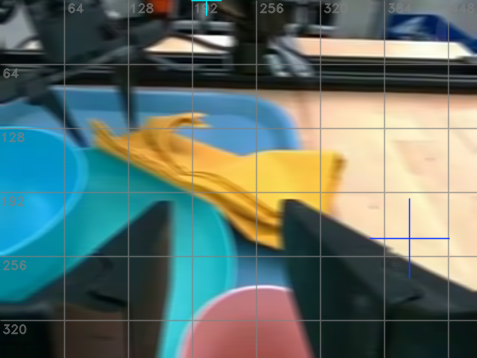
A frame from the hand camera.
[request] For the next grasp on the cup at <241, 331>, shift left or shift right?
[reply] right
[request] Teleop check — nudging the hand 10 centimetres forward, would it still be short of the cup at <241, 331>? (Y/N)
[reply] N
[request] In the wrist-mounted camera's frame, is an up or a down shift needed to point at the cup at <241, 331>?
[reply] down
